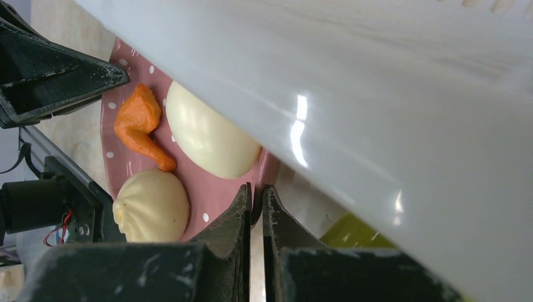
The egg at column 219, row 147, left or right of the fingertips, and how much? Use centimeters.
Left by 1.8 cm
For the next grasp on the pink dotted plate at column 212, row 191, shift left or shift right?
Left
Tell me the along-axis distance from the gripper's tips to the pink dotted plate. Use centimeters.
1.6 cm
What's the distance from my viewpoint to the egg at column 219, row 147? Use centimeters.
12.3 cm
